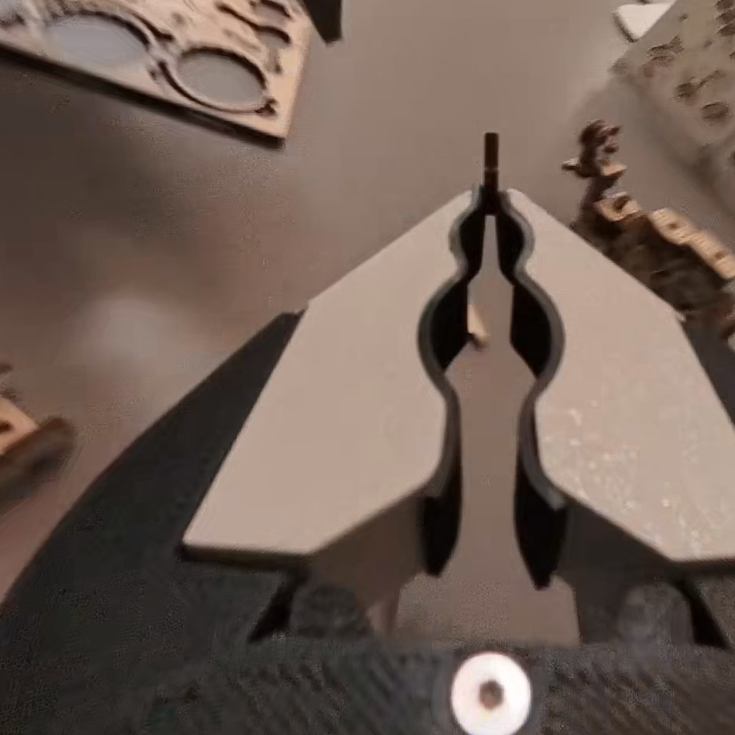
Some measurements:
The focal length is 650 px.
The direct distance between the surface at (531, 301) and the surface at (80, 6) works out to 0.229 metres.
The estimated depth of the surface at (80, 6) from the camera is 0.241 metres.
The z-distance from the camera to the surface at (531, 301) is 0.097 metres.
The distance between the lens and the surface at (373, 287) is 0.102 metres.
The direct distance between the surface at (6, 244) and the surface at (323, 18) works out to 0.105 metres.
Along the camera's viewing axis, the surface at (527, 339) is 0.102 metres out.
Checking the surface at (323, 18) against the surface at (296, 63), the one with less depth is the surface at (323, 18).
From where the picture was taken, the surface at (6, 244) is about 0.193 metres away.
